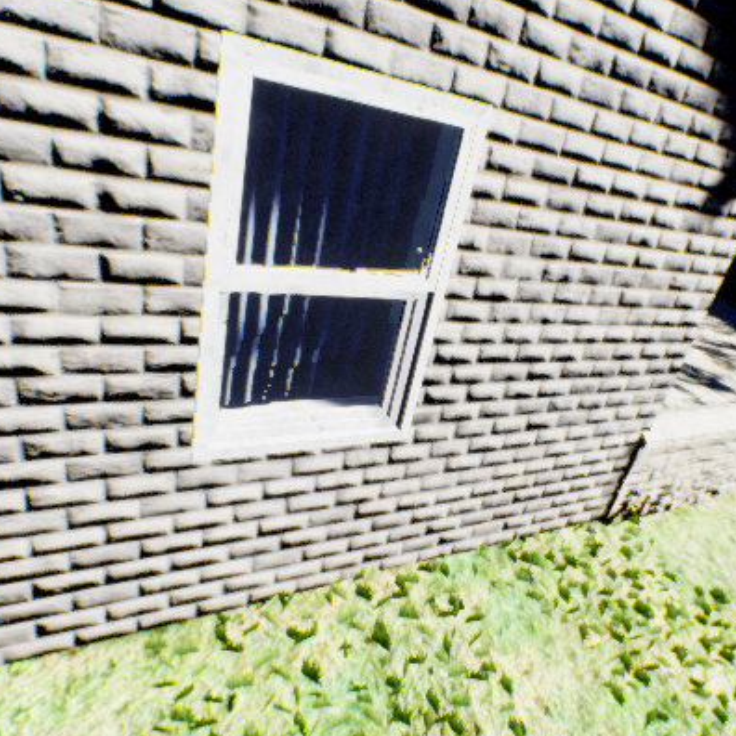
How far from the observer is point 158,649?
295 centimetres

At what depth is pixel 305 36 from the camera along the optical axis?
2.01 meters

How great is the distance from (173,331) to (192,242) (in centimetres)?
34

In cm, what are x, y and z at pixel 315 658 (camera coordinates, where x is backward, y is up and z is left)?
(-277, -135, 23)

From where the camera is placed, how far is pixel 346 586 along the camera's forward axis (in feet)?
11.0

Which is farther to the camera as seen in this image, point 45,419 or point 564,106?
point 564,106

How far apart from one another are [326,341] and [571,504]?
228 centimetres

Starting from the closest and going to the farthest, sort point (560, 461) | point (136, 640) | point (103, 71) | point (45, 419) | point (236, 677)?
1. point (103, 71)
2. point (45, 419)
3. point (236, 677)
4. point (136, 640)
5. point (560, 461)

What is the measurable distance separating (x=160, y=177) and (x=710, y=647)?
3.87m

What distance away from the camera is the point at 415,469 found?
3212 mm

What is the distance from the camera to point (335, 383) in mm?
3158

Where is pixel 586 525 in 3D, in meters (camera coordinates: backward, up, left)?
(-4.32, -1.20, -1.68)

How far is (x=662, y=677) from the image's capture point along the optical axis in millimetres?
3126

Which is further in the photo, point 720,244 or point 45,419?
point 720,244

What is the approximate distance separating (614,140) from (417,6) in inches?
45.7

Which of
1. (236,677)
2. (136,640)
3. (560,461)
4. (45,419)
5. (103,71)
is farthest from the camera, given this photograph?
(560,461)

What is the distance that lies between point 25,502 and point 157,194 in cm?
127

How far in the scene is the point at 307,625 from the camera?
3.10 m

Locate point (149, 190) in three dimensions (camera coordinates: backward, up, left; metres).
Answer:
(-2.06, 0.57, 0.68)

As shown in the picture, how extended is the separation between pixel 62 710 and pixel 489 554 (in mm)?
2387

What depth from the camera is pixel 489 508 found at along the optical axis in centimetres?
367

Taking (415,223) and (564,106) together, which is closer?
(564,106)

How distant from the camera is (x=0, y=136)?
6.07 ft
